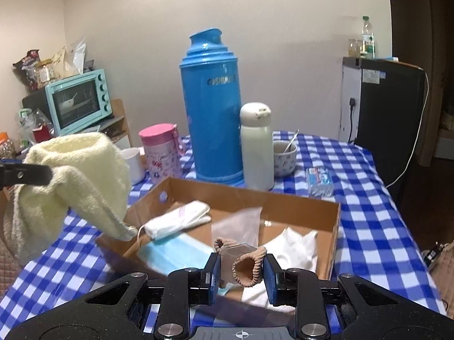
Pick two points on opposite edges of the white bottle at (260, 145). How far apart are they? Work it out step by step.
Real size ≈ 6.5 cm
Endpoints: (241, 147), (272, 145)
Size in the image = √((272 - 241)² + (147 - 145)²) = 31 px
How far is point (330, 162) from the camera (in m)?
0.64
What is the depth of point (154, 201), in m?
0.46
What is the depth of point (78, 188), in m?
0.21
